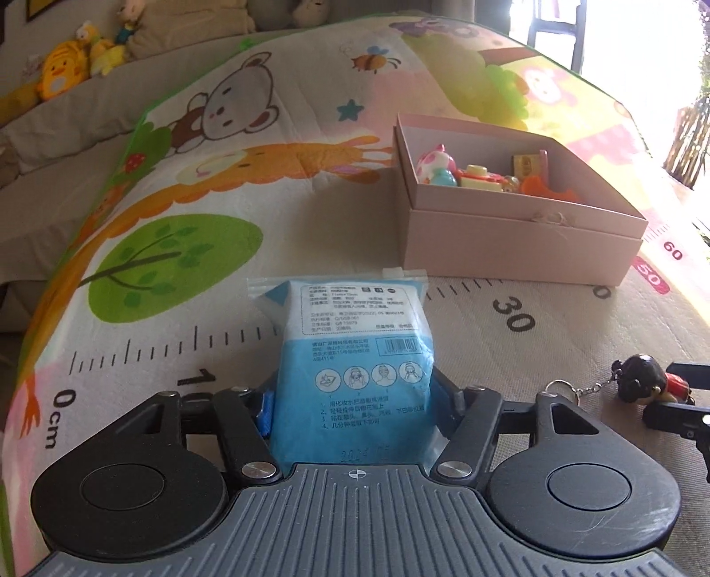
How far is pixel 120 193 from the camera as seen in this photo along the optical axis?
0.509 meters

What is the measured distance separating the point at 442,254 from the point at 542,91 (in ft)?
1.529

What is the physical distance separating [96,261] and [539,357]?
378 mm

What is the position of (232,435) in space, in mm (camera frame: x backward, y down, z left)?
(-71, 34, 30)

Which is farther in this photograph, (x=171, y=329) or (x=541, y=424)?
(x=171, y=329)

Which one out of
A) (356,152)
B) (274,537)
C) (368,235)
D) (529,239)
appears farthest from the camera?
(356,152)

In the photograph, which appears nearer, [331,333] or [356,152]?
[331,333]

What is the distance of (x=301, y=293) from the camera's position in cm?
14.1

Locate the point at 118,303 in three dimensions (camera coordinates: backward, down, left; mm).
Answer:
(-205, 9, 179)

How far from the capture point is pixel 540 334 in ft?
0.626

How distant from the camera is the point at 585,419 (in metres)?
0.069

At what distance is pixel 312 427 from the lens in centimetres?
10.1

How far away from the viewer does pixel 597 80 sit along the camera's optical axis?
1690mm

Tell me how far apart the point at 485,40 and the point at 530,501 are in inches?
26.66

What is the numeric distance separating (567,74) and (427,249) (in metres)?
0.560

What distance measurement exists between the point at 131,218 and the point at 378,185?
27.7 cm

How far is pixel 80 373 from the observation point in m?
0.157

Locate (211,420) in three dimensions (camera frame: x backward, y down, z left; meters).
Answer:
(-0.082, 0.036, 0.040)

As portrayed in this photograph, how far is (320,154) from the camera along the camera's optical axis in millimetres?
401

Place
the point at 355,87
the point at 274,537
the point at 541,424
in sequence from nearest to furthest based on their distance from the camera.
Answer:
the point at 274,537 → the point at 541,424 → the point at 355,87

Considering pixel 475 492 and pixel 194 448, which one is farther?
pixel 194 448

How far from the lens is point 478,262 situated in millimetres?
216

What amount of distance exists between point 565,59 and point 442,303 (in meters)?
3.160
